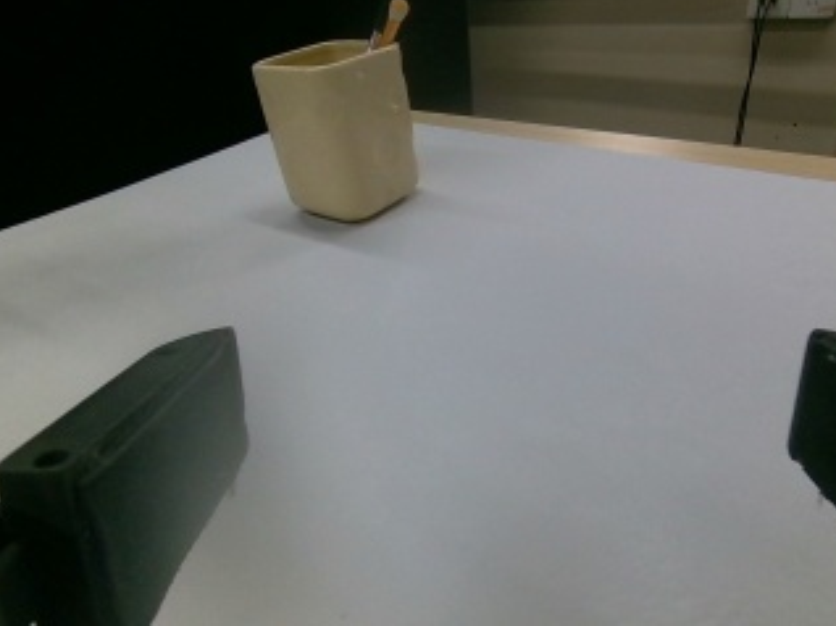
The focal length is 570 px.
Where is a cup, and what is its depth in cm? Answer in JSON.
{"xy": [332, 88], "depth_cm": 35.9}
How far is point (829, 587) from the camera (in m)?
0.167
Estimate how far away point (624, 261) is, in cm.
33.0
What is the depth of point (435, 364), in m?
0.275
